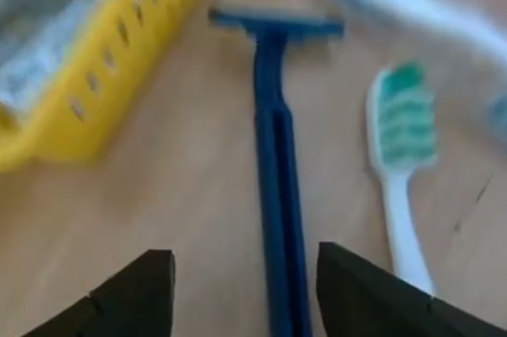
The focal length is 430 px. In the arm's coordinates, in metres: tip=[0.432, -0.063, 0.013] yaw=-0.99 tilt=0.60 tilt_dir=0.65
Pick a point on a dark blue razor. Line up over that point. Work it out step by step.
Dark blue razor: at (282, 191)
Where the gripper would land: (241, 263)
Gap right in the image ≈ 0.012 m
Gap up in the image ≈ 0.021 m
Image right, in the arm's axes = (cos(yaw), sin(yaw)) = (cos(-0.99), sin(-0.99)) = (0.549, -0.836)
Image up, in the arm's axes = (-sin(yaw), cos(yaw)) = (0.836, 0.549)
Move = gap right × image right + gap up × image up = 0.012 × (0.549, -0.836) + 0.021 × (0.836, 0.549) = (0.024, 0.001) m
Goal = tip + move = (0.432, -0.063) + (0.024, 0.001) = (0.456, -0.062) m
Distance to move = √(0.024² + 0.001²) = 0.024 m
Lined up already (within 0.02 m)? 0.024 ≥ 0.02, so no
